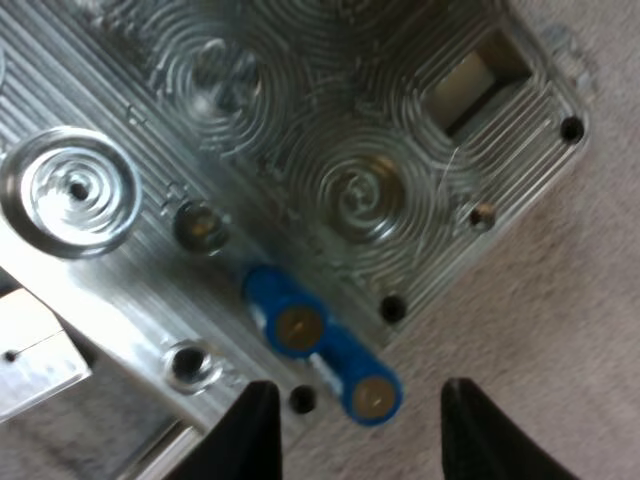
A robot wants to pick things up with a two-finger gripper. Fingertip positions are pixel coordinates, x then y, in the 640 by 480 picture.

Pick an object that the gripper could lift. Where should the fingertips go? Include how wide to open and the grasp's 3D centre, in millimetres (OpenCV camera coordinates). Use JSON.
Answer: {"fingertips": [[224, 337], [329, 261]], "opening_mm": 40, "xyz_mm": [-16, 15, 191]}

